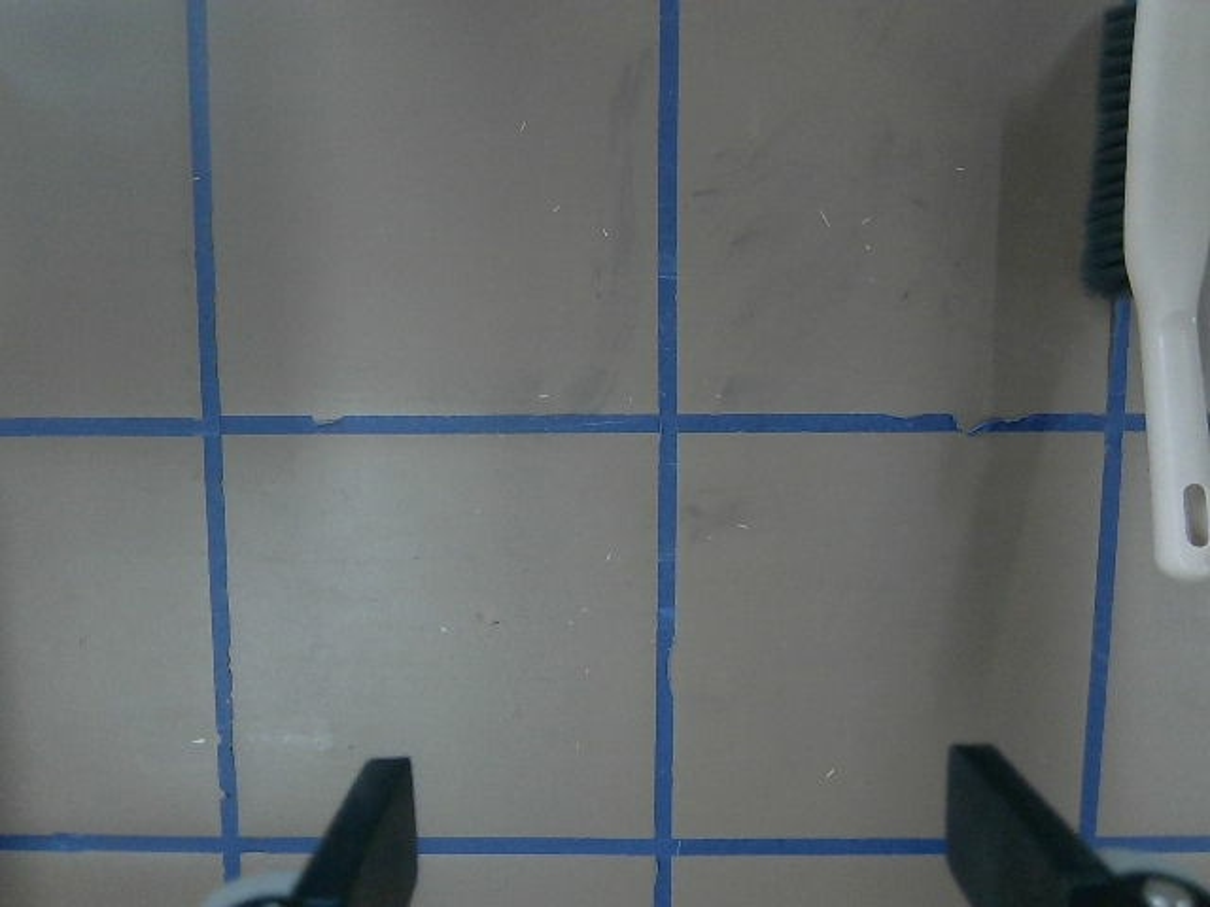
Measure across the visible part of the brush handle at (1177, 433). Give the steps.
Real size ≈ 12.0 cm
Opposite edges: (1170, 314), (1187, 578)
Size in the image = sqrt((1187 - 1170)^2 + (578 - 314)^2) = 265 px
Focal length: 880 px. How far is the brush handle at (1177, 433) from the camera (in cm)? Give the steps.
Distance = focal length * real size / size in the image = 880 * 12.0 / 265 = 39.8 cm
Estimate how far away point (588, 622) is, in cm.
48.1
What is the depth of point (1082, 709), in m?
0.484
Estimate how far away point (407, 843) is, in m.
0.141
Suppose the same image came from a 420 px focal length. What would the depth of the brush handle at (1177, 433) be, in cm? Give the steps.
Distance = focal length * real size / size in the image = 420 * 12.0 / 265 = 19.0 cm
